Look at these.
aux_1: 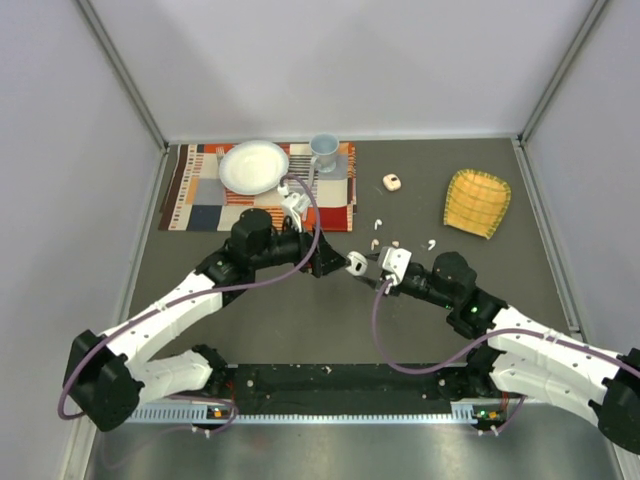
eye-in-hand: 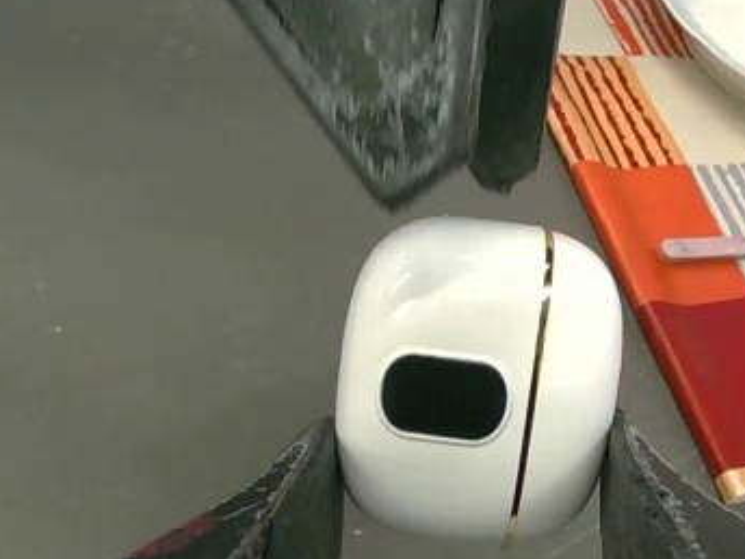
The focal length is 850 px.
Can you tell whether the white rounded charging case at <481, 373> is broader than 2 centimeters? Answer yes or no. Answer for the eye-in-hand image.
yes
